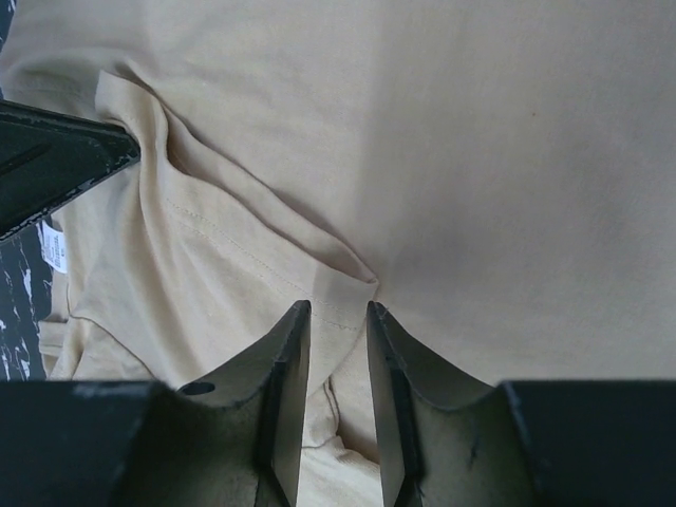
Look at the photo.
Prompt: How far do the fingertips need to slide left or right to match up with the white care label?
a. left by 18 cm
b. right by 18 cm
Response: a

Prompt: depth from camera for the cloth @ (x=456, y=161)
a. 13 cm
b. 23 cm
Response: a

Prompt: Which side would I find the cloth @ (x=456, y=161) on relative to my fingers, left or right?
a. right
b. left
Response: a

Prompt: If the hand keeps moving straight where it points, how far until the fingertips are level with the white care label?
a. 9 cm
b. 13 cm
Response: a

